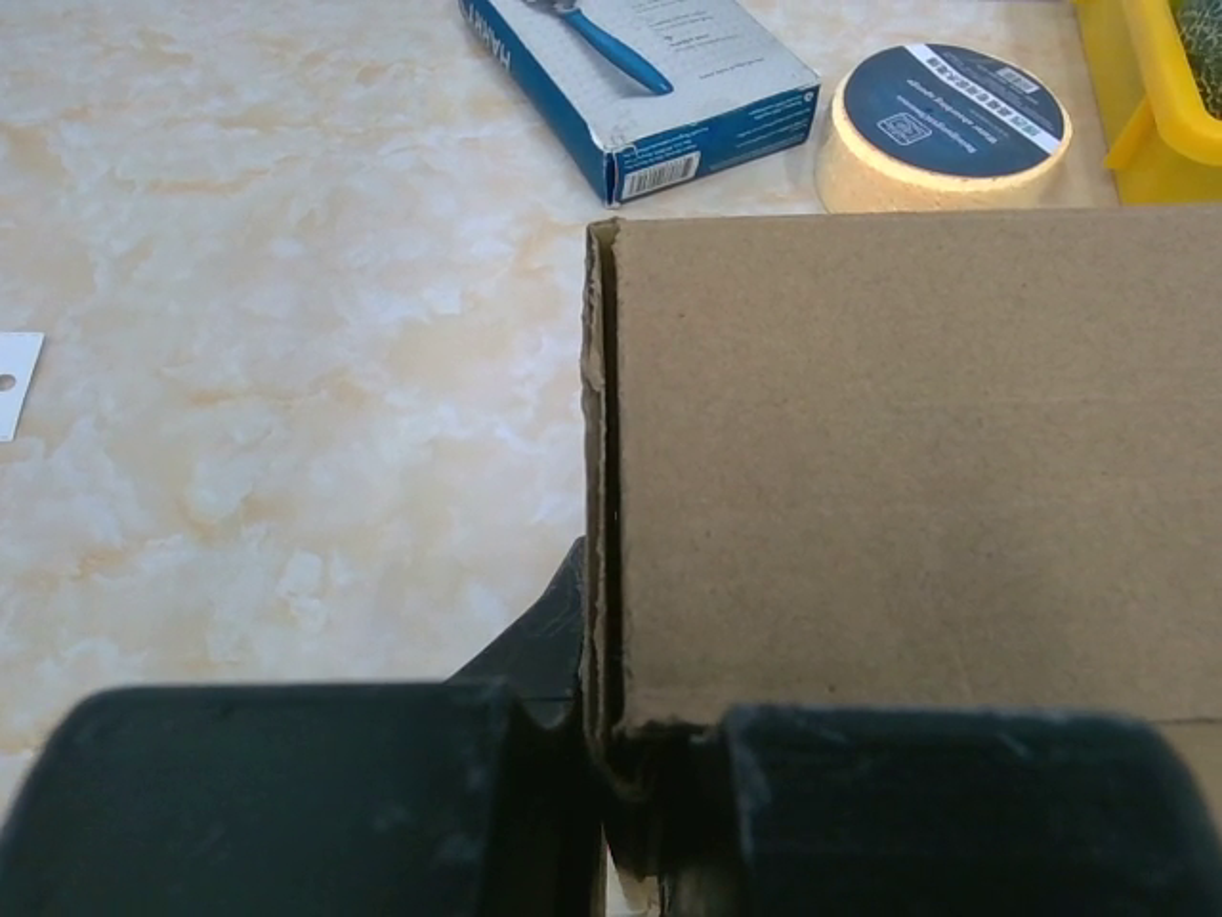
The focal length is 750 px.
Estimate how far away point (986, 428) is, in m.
0.076
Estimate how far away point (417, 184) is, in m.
0.359
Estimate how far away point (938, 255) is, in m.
0.086
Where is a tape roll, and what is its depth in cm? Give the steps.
Pixel: (936, 125)
Edge pixels: (827, 127), (1072, 127)
Size in the image = 1072 - 827 = 245 px
Real size ≈ 10.4 cm
Distance = focal length × real size / size in the image = 750 × 10.4 / 245 = 31.8 cm
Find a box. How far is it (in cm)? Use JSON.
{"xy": [732, 100], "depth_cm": 33.7}
